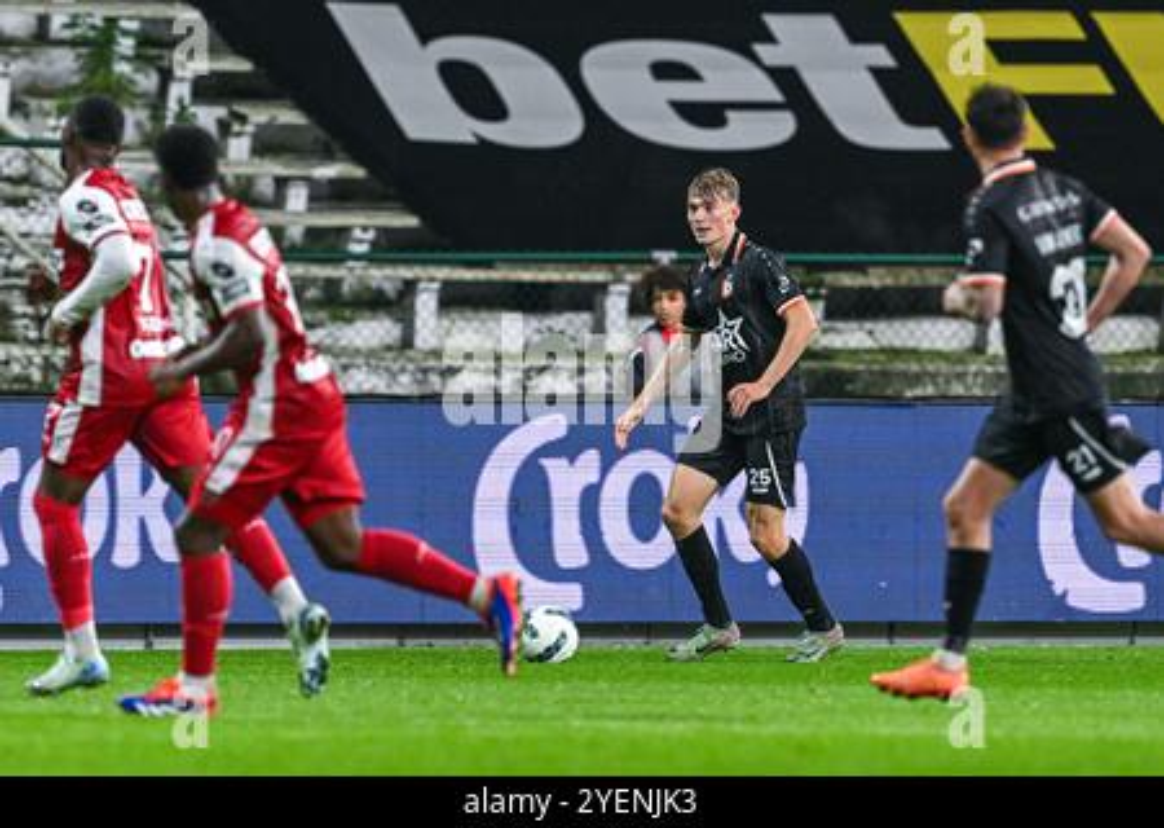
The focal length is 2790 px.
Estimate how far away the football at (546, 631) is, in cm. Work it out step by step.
Endpoints: (521, 636), (580, 636)
Real size ≈ 28.8 cm
Apparent size = 580 - 521 = 59 px
Depth = focal length × real size / apparent size = 2790 × 28.8 / 59 = 1361.9 cm
